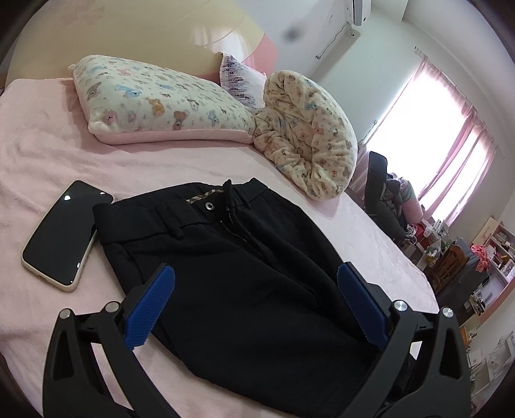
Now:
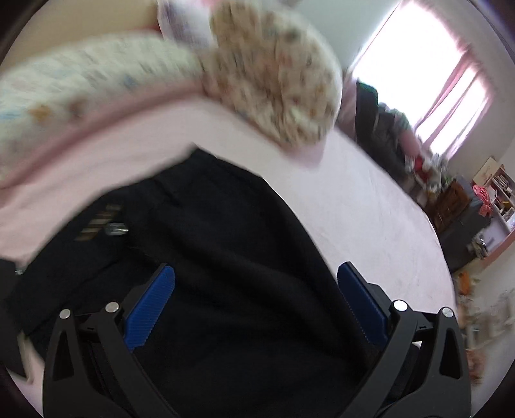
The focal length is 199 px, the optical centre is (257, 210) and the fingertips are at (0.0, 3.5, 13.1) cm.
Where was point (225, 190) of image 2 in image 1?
[275, 210]
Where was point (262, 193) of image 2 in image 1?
[299, 219]
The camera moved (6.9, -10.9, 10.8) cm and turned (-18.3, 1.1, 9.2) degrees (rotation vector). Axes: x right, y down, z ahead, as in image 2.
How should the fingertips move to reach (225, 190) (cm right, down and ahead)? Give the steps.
Same point in image 1: (275, 210)
Lens distortion: small
Corrected for the turn = (275, 210) rotated by (18.3, -1.1, -9.2) degrees = (266, 142)
Disparity in y = 142 - 190 = -48 px
Pixels from centre = 142 - 210 = -68 px
Depth = (focal length * move down - pixels from centre * move ahead) / disparity = (199 * (-10.9) - (-68) * 10.8) / (-48) = (-2169.1 - (-734.4)) / (-48) = -1434.7 / (-48) = 29.9 cm
Right of the camera = (x - centre x) * depth / focal length = (225 - 257) * 29.9 / 199 = -4.8 cm
Down from the camera = (y - centre y) * depth / focal length = (190 - 210) * 29.9 / 199 = -3.0 cm
Offset = (right, down, depth) - fingertips = (-4.8, -3.0, 29.9) - (0.0, 3.5, 13.1) = (-4.8, -6.5, 16.8) cm
Between the fingers? no
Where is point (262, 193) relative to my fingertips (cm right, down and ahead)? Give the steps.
Same point in image 1: (299, 219)
Lens distortion: small
Corrected for the turn = (299, 219) rotated by (18.3, -1.1, -9.2) degrees = (292, 147)
Disparity in y = 147 - 193 = -46 px
Pixels from centre = 147 - 210 = -63 px
Depth = (focal length * move down - pixels from centre * move ahead) / disparity = (199 * (-10.9) - (-63) * 10.8) / (-46) = (-2169.1 - (-680.4)) / (-46) = -1488.7 / (-46) = 32.4 cm
Right of the camera = (x - centre x) * depth / focal length = (262 - 257) * 32.4 / 199 = 0.8 cm
Down from the camera = (y - centre y) * depth / focal length = (193 - 210) * 32.4 / 199 = -2.8 cm
Offset = (right, down, depth) - fingertips = (0.8, -2.8, 32.4) - (0.0, 3.5, 13.1) = (0.8, -6.3, 19.3) cm
Between the fingers? no
